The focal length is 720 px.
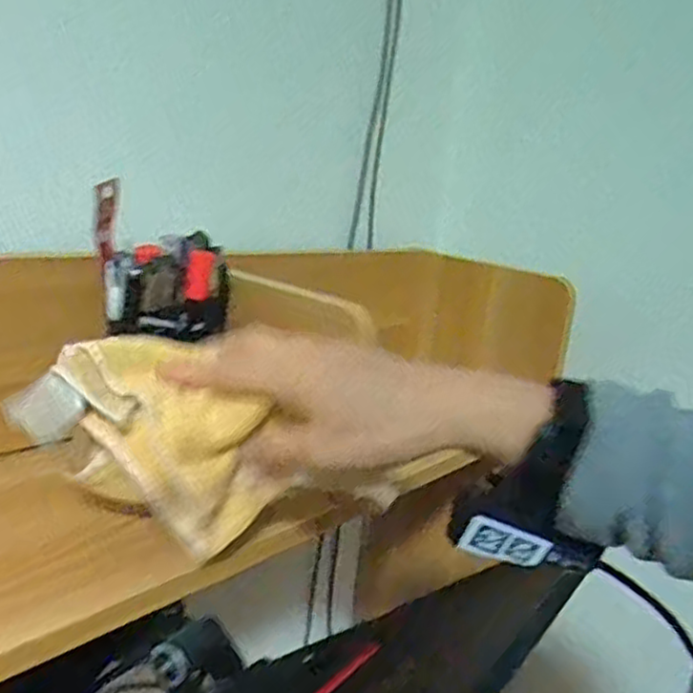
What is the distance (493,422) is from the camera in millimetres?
314

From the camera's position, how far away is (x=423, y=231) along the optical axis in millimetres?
874

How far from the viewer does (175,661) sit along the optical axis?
39.1 cm

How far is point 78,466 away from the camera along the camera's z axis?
39.1 centimetres

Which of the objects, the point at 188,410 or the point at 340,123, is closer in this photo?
the point at 188,410

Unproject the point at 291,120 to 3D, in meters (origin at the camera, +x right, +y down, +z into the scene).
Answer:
(-0.057, -0.236, 0.759)

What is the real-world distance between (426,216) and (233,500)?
0.56 meters

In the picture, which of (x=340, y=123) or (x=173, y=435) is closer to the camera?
(x=173, y=435)

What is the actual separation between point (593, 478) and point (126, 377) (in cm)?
22.8

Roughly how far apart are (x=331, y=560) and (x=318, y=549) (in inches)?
1.18

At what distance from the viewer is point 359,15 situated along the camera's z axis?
0.69m

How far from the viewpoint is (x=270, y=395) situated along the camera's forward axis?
1.148 ft

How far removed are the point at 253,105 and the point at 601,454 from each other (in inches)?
23.98

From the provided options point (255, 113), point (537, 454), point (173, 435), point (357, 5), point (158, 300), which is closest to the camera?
point (537, 454)

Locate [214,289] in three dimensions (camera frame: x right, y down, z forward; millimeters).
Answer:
(-87, -38, 478)

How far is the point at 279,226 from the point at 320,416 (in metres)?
0.48

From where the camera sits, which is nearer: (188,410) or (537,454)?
(537,454)

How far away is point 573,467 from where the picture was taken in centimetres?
29.9

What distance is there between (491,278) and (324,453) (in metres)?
0.43

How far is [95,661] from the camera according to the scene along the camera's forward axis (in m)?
0.57

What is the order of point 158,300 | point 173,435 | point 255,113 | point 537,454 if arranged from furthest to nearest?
1. point 255,113
2. point 158,300
3. point 173,435
4. point 537,454

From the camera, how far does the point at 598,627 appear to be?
2.244 feet

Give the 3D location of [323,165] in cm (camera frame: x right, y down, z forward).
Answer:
(-2.4, -18.7, 74.8)
